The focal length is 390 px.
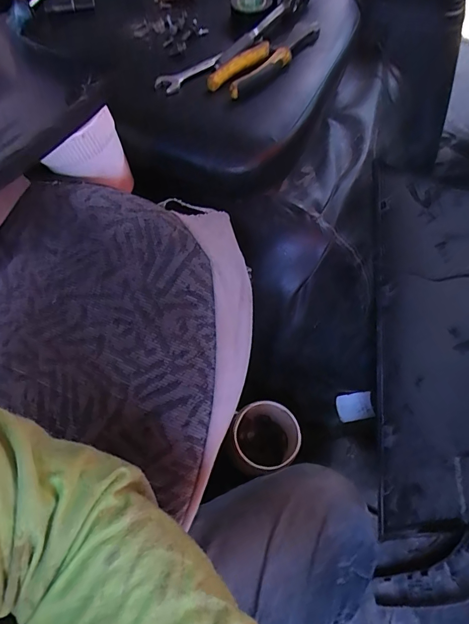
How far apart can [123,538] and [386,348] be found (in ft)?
1.452

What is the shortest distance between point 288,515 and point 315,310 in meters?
0.266

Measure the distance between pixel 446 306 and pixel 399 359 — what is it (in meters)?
0.134

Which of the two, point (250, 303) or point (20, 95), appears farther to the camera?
point (20, 95)

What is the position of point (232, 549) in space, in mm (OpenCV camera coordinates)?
(-2, 227, 371)

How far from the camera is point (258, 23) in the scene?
49.2 centimetres

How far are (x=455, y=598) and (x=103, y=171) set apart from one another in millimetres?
723

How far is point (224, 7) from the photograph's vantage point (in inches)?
20.78

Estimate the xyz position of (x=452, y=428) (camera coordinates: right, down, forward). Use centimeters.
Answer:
(32.4, 17.4, 57.6)

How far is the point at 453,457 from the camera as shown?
1.864 feet

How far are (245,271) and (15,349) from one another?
21.2cm

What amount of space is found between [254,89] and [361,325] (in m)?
0.357

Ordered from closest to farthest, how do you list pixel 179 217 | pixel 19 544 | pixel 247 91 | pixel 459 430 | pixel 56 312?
pixel 19 544 < pixel 56 312 < pixel 179 217 < pixel 247 91 < pixel 459 430

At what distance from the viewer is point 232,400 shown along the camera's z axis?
0.338 metres

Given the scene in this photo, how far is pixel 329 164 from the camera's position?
53.8cm

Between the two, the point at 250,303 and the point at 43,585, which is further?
the point at 250,303

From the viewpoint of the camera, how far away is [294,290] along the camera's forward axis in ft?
1.703

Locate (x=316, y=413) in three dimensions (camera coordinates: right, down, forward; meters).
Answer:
(0.142, 0.176, 0.672)

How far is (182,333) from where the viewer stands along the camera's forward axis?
327 mm

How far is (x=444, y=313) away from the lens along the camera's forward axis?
0.607 meters

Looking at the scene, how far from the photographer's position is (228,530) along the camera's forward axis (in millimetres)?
386

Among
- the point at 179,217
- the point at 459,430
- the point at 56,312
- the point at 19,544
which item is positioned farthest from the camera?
the point at 459,430

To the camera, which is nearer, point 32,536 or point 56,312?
point 32,536
